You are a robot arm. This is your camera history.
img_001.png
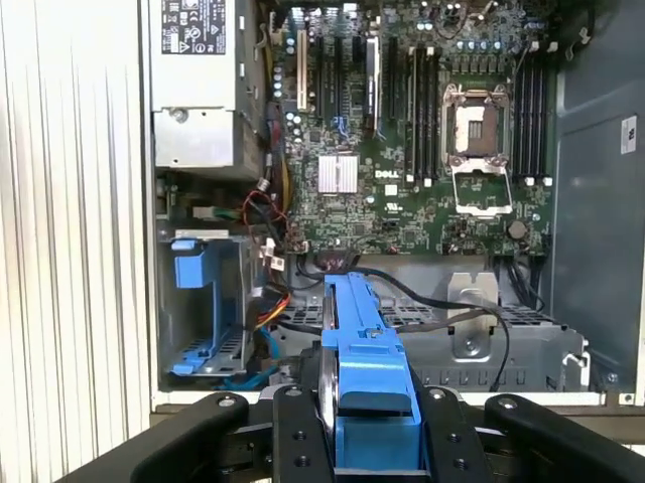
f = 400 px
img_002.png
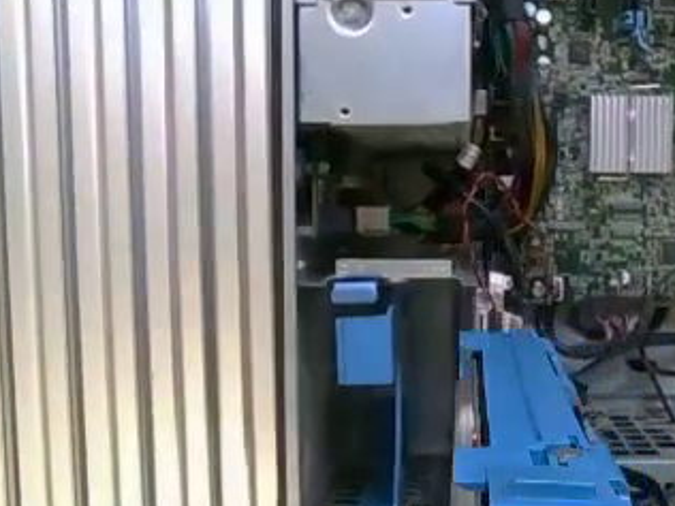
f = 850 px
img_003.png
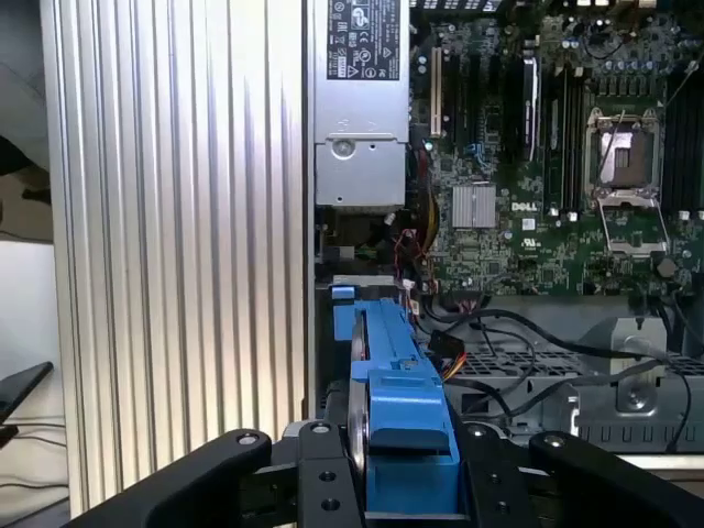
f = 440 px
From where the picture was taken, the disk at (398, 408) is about 9.8 centimeters away.
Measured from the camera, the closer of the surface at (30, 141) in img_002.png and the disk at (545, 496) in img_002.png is the disk at (545, 496) in img_002.png.
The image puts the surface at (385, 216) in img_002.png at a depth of 37.9 centimeters.
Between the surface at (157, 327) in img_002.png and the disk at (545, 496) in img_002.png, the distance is 42.6 centimeters.
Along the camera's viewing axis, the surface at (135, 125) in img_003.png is 47.3 centimeters out.
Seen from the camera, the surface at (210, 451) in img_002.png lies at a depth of 50.8 centimeters.
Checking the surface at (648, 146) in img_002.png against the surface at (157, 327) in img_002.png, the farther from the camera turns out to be the surface at (157, 327) in img_002.png.
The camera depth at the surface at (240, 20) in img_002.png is 49.7 centimeters.
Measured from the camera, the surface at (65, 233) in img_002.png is 51.8 centimeters away.
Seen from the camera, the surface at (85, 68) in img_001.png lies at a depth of 47.7 centimeters.
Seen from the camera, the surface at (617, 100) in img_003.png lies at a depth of 44.6 centimeters.
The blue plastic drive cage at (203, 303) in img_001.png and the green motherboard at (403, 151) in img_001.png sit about 27.8 centimeters from each other.
